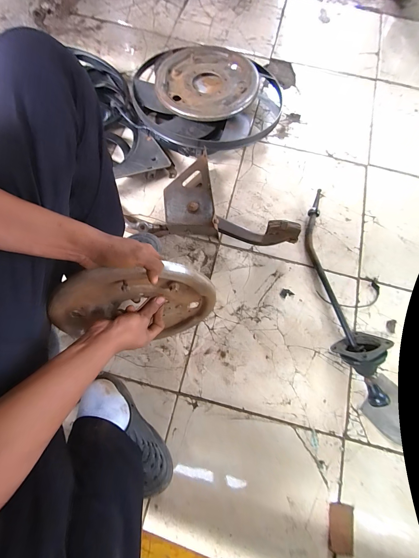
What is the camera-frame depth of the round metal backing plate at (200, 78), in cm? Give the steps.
Edges: (153, 84), (259, 83)
Physical size across the view ~ 31.7 cm
Size in pixels = sqrt((259 - 153)**2 + (84 - 83)**2) = 106 px
Focal length ~ 250 px
Distance = focal length * physical size / size in pixels = 250 * 31.7 / 106 = 74.8 cm
